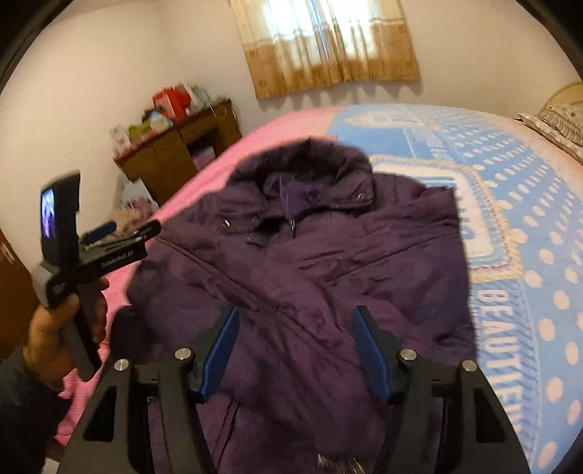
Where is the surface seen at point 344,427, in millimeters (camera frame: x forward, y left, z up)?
(113, -33, -119)

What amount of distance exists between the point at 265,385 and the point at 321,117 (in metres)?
0.950

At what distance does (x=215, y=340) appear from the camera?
3.18 inches

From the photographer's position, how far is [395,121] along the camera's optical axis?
611 mm

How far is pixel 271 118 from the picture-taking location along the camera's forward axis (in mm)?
1892

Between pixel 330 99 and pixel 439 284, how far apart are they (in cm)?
195.3

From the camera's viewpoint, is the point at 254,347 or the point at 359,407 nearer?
the point at 359,407

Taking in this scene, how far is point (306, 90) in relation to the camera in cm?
160.0

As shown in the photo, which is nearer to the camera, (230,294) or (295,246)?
(230,294)

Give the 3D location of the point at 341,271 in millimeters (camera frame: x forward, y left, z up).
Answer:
(207, -43, -20)

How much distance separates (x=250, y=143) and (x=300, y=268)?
0.664m

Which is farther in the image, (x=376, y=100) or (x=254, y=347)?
(x=376, y=100)

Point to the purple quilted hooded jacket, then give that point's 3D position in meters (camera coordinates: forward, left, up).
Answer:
(328,263), at (0.218, -0.033, -0.013)

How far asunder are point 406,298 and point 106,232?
0.993 feet

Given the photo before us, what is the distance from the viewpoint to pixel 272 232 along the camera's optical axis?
298mm

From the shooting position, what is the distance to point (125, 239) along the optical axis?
192mm

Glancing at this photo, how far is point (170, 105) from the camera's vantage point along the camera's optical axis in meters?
1.478

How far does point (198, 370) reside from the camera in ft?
0.213
